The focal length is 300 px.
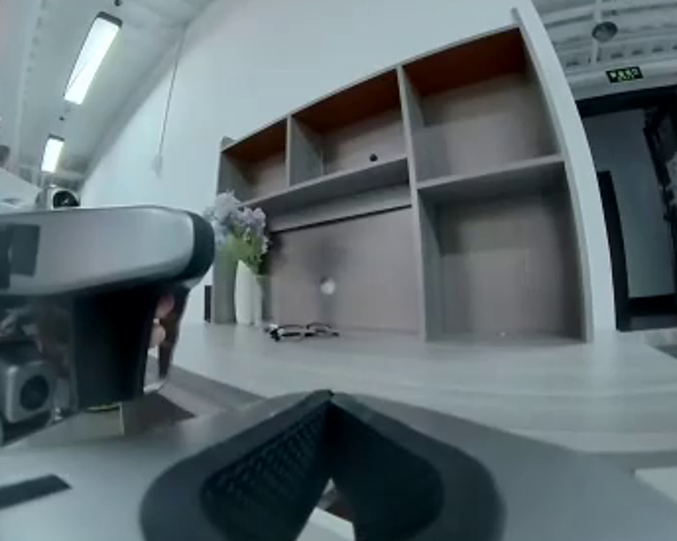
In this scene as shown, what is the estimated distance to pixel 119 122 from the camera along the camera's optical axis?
232.2cm

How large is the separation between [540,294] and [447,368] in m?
0.30

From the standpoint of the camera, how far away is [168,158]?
4.640 feet

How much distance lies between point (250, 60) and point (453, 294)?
1206 millimetres

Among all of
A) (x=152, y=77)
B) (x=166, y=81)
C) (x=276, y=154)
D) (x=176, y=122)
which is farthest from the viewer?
(x=152, y=77)

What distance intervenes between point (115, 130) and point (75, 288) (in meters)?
3.40

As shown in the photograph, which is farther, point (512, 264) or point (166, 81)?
point (166, 81)

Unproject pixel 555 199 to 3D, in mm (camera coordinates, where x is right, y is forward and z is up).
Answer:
(382, 443, 121)

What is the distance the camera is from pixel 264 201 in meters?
0.72

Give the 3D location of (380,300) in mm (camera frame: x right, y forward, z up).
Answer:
(94, 656, -66)

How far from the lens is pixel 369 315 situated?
67.1 centimetres

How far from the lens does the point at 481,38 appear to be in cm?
40.9

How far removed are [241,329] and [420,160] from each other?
1.826 feet

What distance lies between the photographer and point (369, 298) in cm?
67.3

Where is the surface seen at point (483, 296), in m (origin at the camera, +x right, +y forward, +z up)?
(0.269, 0.521, -0.050)

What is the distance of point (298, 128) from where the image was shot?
69.1 centimetres

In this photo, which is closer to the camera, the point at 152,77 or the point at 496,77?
the point at 496,77

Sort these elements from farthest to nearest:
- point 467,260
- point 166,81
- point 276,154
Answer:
point 166,81, point 276,154, point 467,260

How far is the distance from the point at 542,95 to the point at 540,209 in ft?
0.65

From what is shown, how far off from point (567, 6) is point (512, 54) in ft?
6.91

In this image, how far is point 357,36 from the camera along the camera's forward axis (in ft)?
2.46

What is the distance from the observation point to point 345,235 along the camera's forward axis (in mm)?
715

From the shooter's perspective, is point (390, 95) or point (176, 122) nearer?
point (390, 95)
